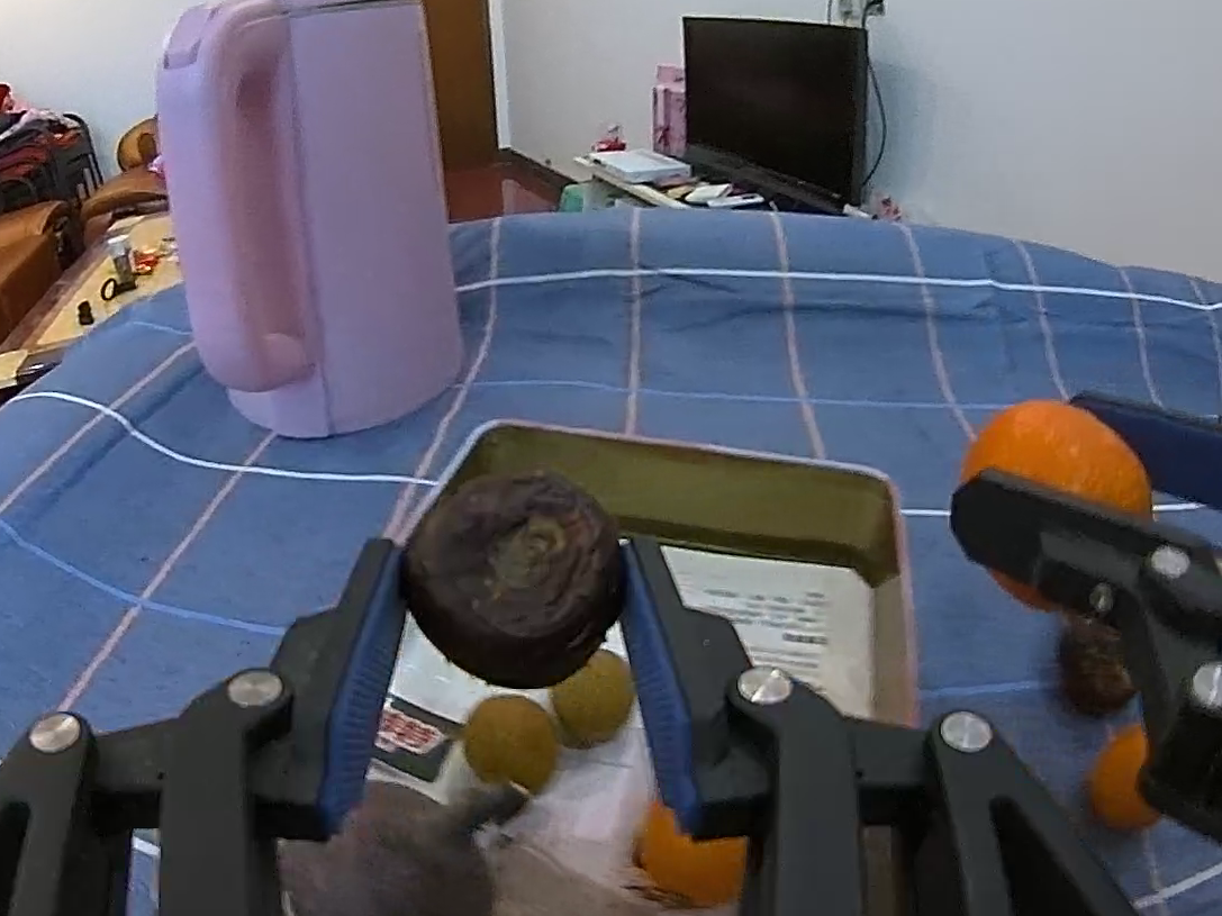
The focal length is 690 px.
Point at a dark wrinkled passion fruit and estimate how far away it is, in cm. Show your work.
Position in the image: (515, 576)
Edges: (420, 516), (607, 631)
Span in pixels = √((607 − 420)² + (631 − 516)²) = 220 px
Actual span ≈ 3.7 cm
Depth = focal length × actual span ÷ span in pixels = 690 × 3.7 ÷ 220 = 11.6 cm
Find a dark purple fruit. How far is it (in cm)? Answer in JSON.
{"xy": [388, 889], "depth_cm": 10.5}
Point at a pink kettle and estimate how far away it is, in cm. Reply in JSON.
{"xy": [317, 210], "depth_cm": 28.4}
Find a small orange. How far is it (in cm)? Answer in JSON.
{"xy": [686, 856], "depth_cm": 12.4}
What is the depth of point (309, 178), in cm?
27.6
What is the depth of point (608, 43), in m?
2.759
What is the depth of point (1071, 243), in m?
1.018
